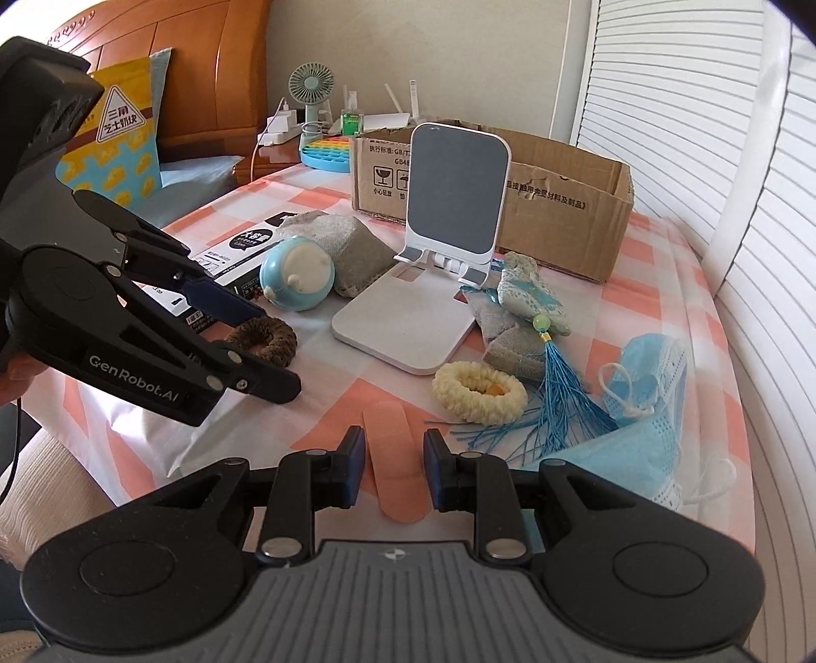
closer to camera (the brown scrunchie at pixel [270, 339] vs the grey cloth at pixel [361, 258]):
brown scrunchie
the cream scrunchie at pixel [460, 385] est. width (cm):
4.6
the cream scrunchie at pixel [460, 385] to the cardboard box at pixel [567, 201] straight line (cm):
17.9
